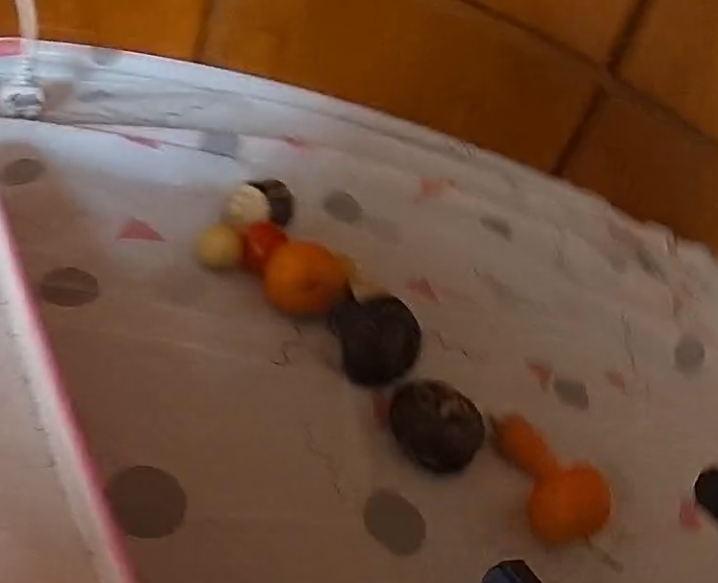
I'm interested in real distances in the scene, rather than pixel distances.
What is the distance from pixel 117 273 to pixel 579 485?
0.811ft

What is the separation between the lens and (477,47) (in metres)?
0.531

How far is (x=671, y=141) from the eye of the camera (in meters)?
0.617

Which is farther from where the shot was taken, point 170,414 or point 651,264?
point 651,264

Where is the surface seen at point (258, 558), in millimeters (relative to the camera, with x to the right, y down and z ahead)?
(-34, 95, 193)

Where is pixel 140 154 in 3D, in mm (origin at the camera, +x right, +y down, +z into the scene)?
(-138, -93, 361)

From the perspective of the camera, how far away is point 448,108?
56.6cm

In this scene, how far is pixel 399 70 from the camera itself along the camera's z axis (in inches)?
21.06

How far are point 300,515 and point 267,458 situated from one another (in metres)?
0.029

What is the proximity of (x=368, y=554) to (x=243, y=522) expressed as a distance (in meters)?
0.051

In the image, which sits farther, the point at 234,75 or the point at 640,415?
the point at 234,75

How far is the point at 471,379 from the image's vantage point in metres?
0.334

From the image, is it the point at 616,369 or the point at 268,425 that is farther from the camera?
the point at 616,369

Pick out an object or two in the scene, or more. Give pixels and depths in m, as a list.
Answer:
- pink tray [83, 469]: 0.158 m

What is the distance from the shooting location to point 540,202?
1.936 ft

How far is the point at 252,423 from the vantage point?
0.798 feet

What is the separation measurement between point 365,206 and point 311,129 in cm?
10.4

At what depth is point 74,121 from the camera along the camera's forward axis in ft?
1.270
